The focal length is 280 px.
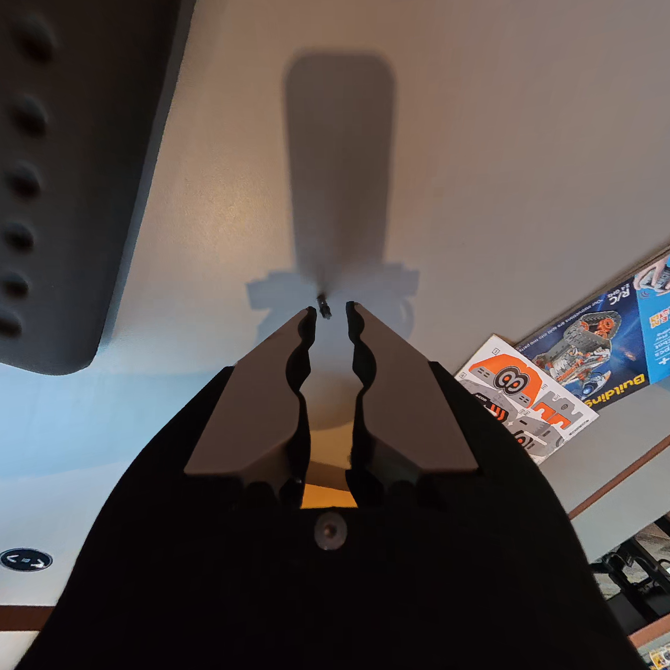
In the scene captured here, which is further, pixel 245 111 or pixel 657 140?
pixel 657 140

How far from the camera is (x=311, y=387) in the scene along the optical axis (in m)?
0.194

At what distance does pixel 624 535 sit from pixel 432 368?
56.4 cm

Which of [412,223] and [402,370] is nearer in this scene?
[402,370]

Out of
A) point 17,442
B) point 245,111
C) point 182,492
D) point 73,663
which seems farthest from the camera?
point 17,442

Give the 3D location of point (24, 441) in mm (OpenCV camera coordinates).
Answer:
(-196, 68, 178)

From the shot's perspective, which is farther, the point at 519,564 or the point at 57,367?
the point at 57,367

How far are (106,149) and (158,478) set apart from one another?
0.122 m

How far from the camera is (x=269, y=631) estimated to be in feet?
0.130

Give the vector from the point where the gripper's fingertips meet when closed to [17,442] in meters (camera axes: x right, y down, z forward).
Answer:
(-0.198, 0.081, 0.024)

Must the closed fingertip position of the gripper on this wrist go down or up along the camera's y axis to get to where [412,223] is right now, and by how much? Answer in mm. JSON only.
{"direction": "up", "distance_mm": 48}

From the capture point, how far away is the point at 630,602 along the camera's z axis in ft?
3.519

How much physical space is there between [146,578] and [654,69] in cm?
26.7

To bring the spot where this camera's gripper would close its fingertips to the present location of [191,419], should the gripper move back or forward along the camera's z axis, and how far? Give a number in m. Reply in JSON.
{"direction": "back", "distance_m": 0.077}

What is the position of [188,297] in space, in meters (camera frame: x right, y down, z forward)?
(-0.080, -0.020, 0.153)

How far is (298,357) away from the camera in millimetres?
102

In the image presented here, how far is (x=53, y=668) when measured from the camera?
39mm

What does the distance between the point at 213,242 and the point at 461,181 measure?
132 mm

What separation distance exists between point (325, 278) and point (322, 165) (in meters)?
0.056

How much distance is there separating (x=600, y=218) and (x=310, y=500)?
27.5 centimetres

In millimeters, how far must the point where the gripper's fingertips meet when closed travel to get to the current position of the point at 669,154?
208

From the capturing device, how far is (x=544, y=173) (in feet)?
0.499

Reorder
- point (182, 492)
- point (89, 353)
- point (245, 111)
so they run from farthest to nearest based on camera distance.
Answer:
point (89, 353) → point (245, 111) → point (182, 492)

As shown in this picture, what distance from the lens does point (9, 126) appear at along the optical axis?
9.7 centimetres

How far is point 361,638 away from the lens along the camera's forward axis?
0.039 meters

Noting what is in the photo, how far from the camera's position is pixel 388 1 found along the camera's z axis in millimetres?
111

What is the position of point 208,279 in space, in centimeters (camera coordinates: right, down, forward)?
(-6.8, -3.0, 15.0)
